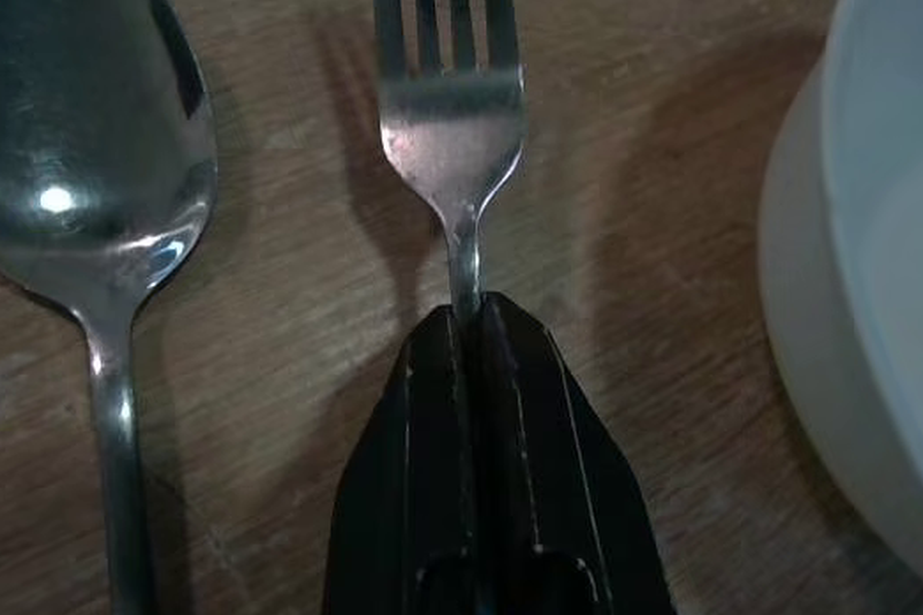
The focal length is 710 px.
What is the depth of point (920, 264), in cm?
14.0
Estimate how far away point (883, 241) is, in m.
0.14
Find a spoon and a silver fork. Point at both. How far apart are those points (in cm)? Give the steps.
Spoon: at (76, 113), depth ≈ 10.8 cm
Silver fork: at (455, 122), depth ≈ 11.0 cm
Gap in the image plane ≈ 5.8 cm
Depth gap = 11.0 − 10.8 = 0.2 cm
Straight-line distance = √(gap in the image plane² + depth gap²) = √(5.8² + 0.2²) = 5.8 cm
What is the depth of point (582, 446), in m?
0.07
